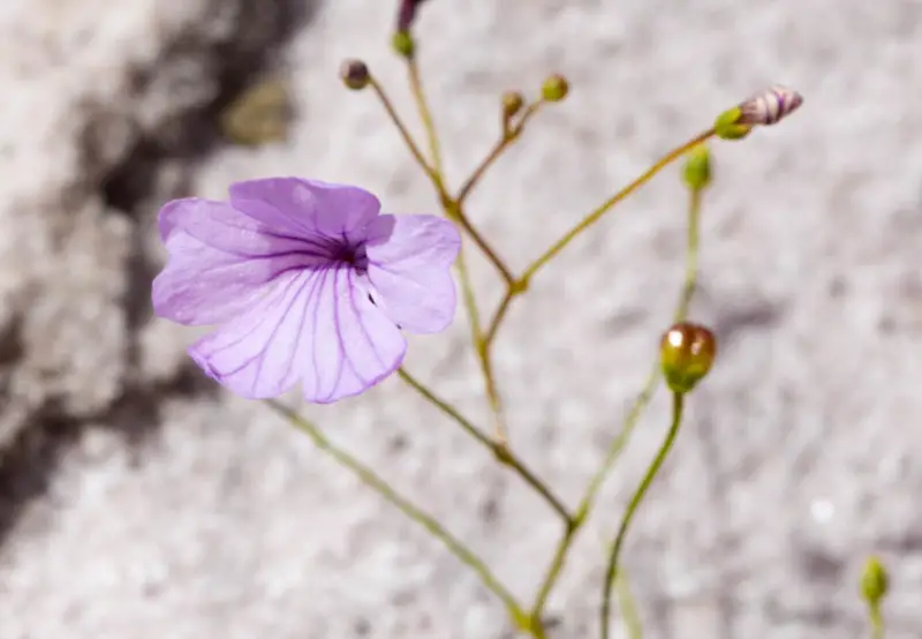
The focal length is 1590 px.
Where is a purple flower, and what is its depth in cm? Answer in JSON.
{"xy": [303, 284], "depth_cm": 14.0}
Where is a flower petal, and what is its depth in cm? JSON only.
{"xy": [304, 341], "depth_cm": 13.5}
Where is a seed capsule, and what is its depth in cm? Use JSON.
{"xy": [687, 355], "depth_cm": 12.8}
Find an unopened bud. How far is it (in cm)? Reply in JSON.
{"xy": [757, 112], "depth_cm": 12.9}
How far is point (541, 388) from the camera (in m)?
0.209
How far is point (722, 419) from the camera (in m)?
0.206
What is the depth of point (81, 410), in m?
0.201
